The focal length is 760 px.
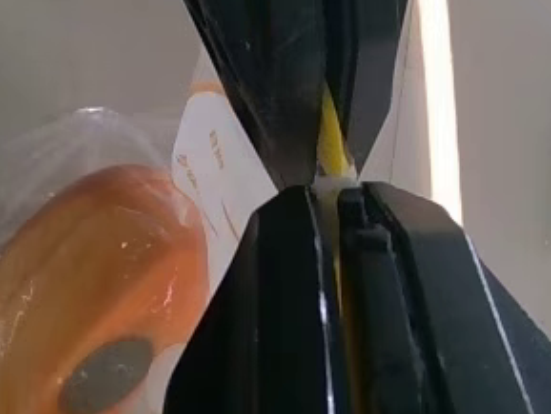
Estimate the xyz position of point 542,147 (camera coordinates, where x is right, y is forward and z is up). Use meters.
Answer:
(0.168, 0.473, 0.038)

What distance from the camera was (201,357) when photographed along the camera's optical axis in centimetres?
7.0

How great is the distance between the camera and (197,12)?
0.340ft

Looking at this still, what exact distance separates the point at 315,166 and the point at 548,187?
0.398 metres

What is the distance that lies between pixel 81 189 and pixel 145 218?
0.016 m

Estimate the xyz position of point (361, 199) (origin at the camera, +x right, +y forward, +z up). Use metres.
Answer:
(0.010, 0.086, 0.001)

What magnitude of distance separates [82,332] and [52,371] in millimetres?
12

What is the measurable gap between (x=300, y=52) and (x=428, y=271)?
0.046m

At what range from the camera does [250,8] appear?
0.333 ft

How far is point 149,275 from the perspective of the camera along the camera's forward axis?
15.3 cm

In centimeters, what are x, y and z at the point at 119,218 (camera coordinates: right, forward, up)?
(-3.2, 15.5, -0.2)

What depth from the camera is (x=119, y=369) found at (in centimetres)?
16.0

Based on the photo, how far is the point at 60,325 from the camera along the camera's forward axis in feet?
0.499

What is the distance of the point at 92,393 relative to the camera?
0.158 meters

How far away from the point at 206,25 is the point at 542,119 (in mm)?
414

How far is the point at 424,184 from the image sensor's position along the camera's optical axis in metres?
0.367

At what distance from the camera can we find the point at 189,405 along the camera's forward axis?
6.7 cm
